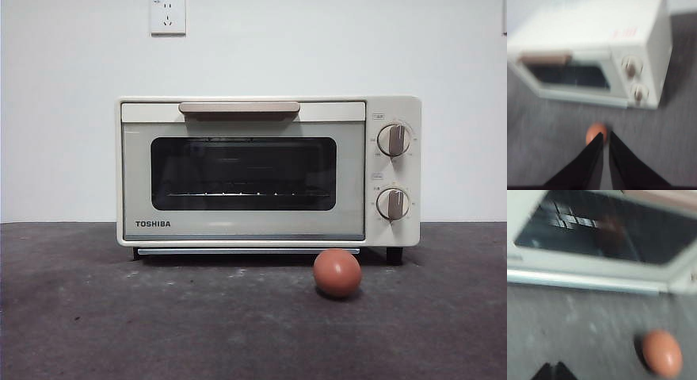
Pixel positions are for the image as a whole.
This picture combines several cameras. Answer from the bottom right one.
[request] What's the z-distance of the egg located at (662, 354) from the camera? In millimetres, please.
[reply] 458
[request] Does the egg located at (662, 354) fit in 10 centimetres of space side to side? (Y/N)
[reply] Y
